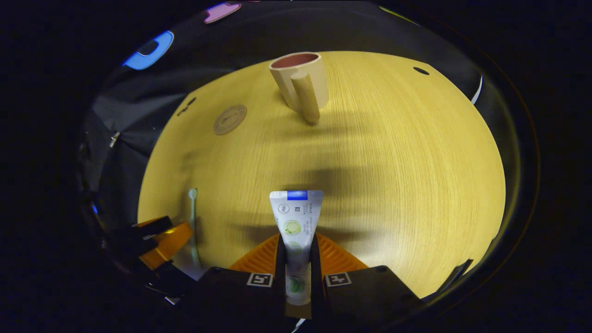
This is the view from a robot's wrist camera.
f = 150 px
[request] So how far away from us is point (339, 203) in this picture?
[reply] 175 millimeters from the camera.
[request] Report the depth value at point (328, 225).
[reply] 168 millimeters, roughly.
[request] What distance separates point (241, 136) from the camera?
[reply] Roughly 271 millimeters.
[request] What is the depth value of point (284, 229)?
[reply] Point (284, 229) sits about 122 millimeters away.
[request] please estimate depth for point (369, 143)
[reply] Approximately 194 millimeters.
